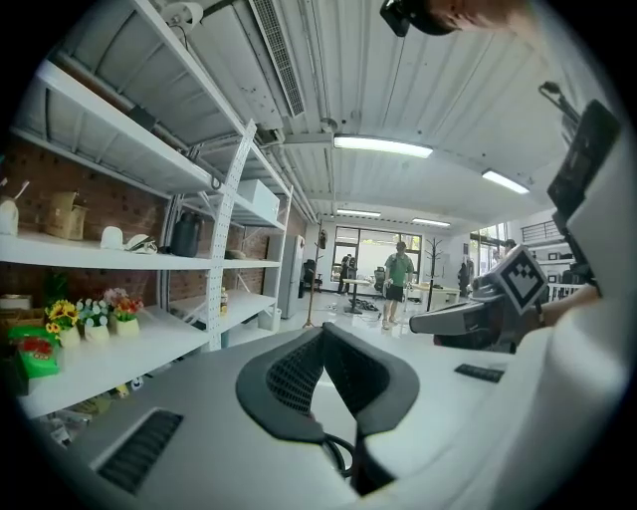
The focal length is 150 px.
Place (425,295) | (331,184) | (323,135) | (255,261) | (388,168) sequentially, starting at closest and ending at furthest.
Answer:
(255,261) < (323,135) < (388,168) < (331,184) < (425,295)

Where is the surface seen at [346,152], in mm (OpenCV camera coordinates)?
(403, -1714, 2164)

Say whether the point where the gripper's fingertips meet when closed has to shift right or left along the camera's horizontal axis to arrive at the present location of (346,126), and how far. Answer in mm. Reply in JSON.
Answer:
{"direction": "right", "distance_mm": 315}

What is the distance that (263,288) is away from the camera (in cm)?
262.1

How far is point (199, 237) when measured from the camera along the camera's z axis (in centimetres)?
63.7

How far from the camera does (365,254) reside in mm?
5436

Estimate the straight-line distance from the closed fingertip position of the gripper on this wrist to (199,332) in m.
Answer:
0.982

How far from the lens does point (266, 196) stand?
4.176ft

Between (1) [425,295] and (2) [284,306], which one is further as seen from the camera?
(1) [425,295]

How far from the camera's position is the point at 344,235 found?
5363mm

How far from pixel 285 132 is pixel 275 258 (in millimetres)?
2016

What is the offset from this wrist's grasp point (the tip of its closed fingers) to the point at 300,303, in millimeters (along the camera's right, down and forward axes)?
(-567, 1114, 3565)

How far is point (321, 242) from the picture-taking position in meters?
2.203

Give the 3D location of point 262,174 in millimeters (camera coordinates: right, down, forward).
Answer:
(-570, -784, 1270)

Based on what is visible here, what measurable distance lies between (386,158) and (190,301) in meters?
3.234

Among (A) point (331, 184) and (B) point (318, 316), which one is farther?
(A) point (331, 184)

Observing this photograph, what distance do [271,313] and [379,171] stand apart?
3009 mm

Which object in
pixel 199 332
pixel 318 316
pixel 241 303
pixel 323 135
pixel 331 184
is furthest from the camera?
pixel 331 184

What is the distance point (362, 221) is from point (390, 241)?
1.295m

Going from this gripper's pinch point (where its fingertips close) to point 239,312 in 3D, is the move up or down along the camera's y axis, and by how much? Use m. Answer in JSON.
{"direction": "down", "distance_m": 0.396}

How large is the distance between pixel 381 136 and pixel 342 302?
395.8 centimetres

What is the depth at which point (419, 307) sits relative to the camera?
4372 millimetres

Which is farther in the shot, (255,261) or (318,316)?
(318,316)

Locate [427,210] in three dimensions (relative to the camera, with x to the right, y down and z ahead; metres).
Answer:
(2.830, -1.253, 3.476)

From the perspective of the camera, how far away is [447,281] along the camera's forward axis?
4783 mm

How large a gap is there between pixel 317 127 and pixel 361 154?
87.4 centimetres

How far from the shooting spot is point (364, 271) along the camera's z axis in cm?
543.1
